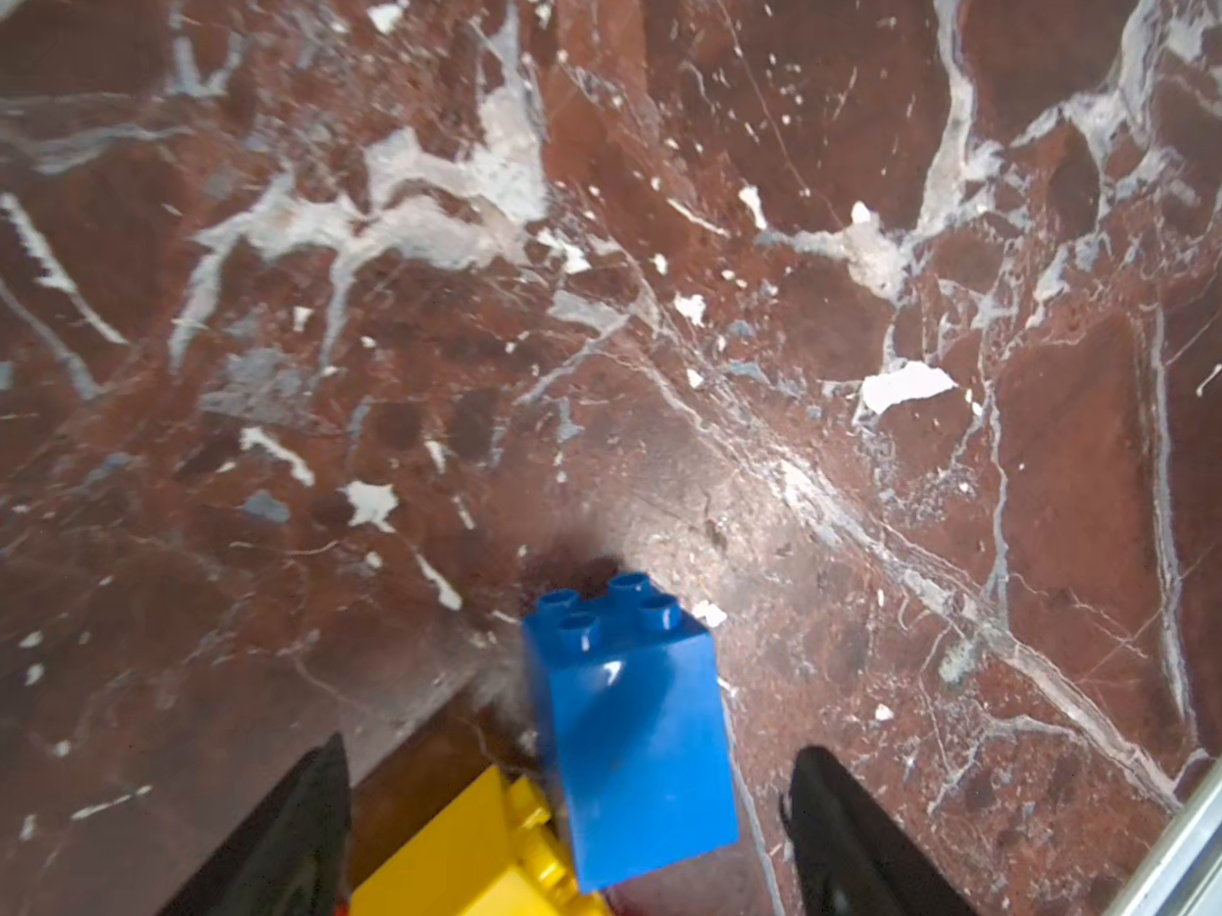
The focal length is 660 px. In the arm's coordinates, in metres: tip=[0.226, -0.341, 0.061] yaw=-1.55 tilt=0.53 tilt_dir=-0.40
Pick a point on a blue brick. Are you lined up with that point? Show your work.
Blue brick: at (624, 731)
Going straight down, the gripper lands at: (522, 694)
Gap right in the image ~ 0.017 m
Gap up in the image ~ -0.003 m
Image right, in the arm's axes = (cos(yaw), sin(yaw)) = (cos(-1.55), sin(-1.55)) = (0.021, -1.000)
Image up, in the arm's axes = (-sin(yaw), cos(yaw)) = (1.000, 0.021)
Move = gap right * image right + gap up * image up = 0.017 * (0.021, -1.000) + (-0.003) * (1.000, 0.021) = (-0.003, -0.017) m
Goal = tip + move = (0.226, -0.341) + (-0.003, -0.017) = (0.223, -0.358) m
Distance to move = sqrt((-0.003)**2 + (-0.017)**2) = 0.017 m
Lined up (within 0.02 m)? 0.017 < 0.02, so yes
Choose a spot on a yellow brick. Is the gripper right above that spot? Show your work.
Yellow brick: at (476, 902)
Going straight down, the gripper lands at: (522, 694)
Gap right in the image ~ -0.010 m
Gap up in the image ~ -0.028 m
Image right, in the arm's axes = (cos(yaw), sin(yaw)) = (cos(-1.55), sin(-1.55)) = (0.021, -1.000)
Image up, in the arm's axes = (-sin(yaw), cos(yaw)) = (1.000, 0.021)
Move = gap right * image right + gap up * image up = -0.010 * (0.021, -1.000) + (-0.028) * (1.000, 0.021) = (-0.028, 0.009) m
Goal = tip + move = (0.226, -0.341) + (-0.028, 0.009) = (0.198, -0.332) m
Distance to move = sqrt((-0.028)**2 + 0.009**2) = 0.029 m
Lined up (within 0.02 m)? 0.029 >= 0.02, so no
